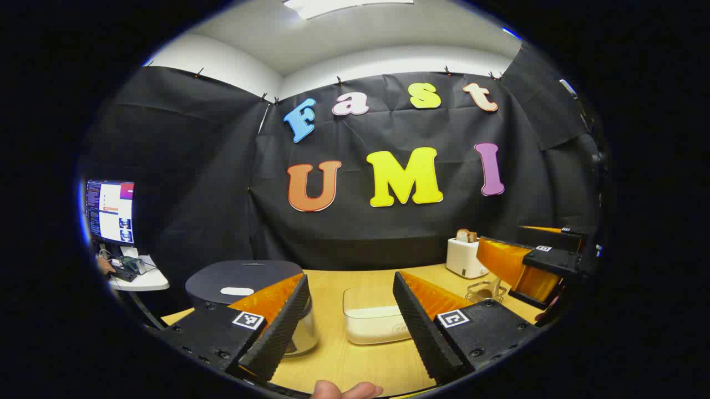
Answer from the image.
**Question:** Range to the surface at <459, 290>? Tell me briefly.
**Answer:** The depth is 15.9 inches.

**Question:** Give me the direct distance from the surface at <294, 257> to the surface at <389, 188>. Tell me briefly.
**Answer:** Best guess: 23.9 inches.

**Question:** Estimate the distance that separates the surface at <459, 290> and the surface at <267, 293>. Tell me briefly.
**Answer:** Just about 21.4 inches.

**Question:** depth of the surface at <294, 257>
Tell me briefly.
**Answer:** Looks like 32.5 inches.

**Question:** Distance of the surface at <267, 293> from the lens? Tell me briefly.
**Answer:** The camera is 4.1 inches from the surface at <267, 293>.

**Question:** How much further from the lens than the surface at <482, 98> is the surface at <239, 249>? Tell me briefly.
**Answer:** The gap is 9.4 inches.

